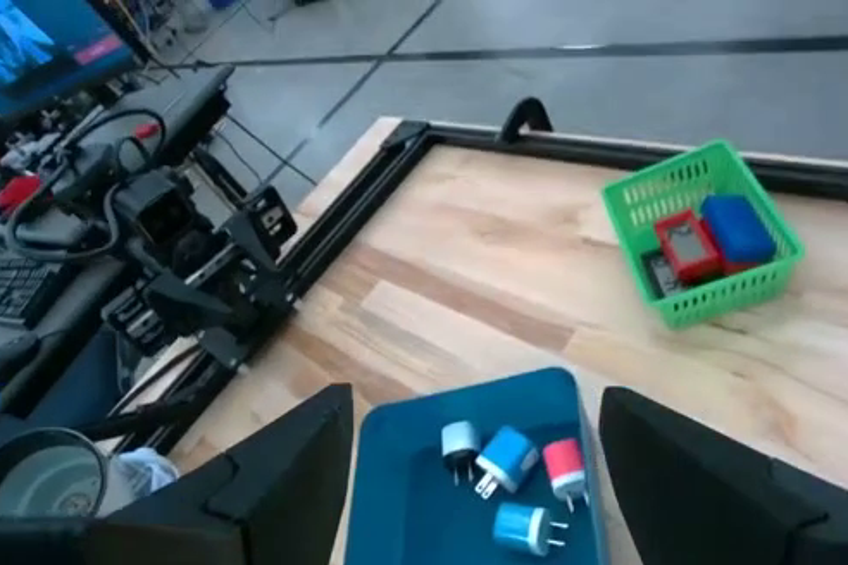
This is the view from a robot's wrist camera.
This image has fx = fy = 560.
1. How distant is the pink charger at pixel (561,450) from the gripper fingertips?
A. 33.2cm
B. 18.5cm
A.
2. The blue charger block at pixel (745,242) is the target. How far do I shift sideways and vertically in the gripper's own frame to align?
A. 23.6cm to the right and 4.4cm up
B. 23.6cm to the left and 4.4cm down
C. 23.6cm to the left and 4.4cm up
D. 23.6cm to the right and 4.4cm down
D.
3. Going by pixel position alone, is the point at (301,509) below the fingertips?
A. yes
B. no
A.
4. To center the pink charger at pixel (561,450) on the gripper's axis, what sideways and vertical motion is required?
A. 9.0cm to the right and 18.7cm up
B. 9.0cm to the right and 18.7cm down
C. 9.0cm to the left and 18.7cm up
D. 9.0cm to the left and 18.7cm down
B.
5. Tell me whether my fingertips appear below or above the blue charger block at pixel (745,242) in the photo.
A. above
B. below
B.
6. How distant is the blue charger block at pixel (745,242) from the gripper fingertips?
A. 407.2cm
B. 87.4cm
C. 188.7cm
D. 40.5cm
D.
